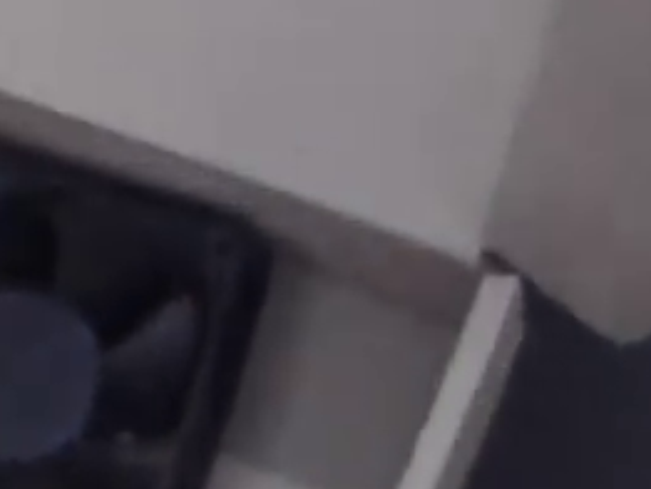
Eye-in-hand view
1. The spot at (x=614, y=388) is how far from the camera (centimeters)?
Approximately 32.6 cm.
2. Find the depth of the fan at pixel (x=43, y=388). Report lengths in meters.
0.315 m from the camera.
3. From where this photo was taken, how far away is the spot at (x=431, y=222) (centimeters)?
Roughly 24.5 cm from the viewpoint.
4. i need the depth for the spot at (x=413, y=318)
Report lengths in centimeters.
The depth is 33.4 cm.
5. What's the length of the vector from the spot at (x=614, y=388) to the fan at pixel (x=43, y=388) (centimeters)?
I get 13.7 cm.
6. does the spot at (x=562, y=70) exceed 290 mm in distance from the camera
No.
